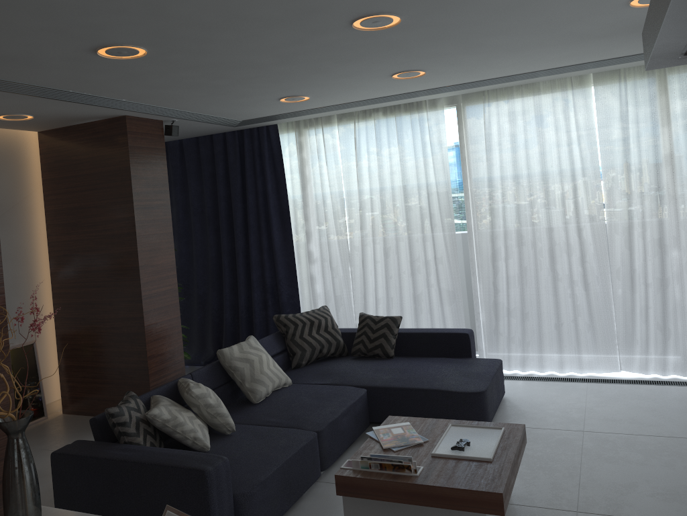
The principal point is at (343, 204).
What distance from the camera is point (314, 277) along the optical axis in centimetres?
616

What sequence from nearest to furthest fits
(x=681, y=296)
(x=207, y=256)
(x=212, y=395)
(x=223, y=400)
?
(x=212, y=395)
(x=223, y=400)
(x=681, y=296)
(x=207, y=256)

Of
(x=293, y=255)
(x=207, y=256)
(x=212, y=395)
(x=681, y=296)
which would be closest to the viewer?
(x=212, y=395)

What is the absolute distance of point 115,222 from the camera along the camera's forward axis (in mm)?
5012

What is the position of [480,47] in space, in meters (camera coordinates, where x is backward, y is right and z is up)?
(-3.74, 0.87, 0.99)

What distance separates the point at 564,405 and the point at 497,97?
2.63 metres

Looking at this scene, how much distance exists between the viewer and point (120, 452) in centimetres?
297

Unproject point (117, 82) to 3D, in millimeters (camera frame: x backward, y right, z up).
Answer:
(-3791, -1448, 784)

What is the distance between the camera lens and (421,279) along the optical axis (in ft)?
18.8

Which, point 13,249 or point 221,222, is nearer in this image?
point 13,249

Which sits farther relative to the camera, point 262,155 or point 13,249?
point 262,155

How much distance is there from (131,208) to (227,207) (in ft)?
5.46

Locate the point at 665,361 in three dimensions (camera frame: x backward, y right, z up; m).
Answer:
(-4.83, 2.62, -1.27)

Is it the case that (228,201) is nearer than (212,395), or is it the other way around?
(212,395)

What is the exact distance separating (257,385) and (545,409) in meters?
2.13

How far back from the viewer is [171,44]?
3095 millimetres

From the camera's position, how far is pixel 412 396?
4224 millimetres

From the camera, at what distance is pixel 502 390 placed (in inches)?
182

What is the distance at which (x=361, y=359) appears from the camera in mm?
5049

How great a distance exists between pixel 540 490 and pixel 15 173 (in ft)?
15.8

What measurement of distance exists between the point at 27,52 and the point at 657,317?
490cm

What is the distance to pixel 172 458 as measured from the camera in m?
2.83

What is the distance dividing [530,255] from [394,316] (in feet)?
4.38
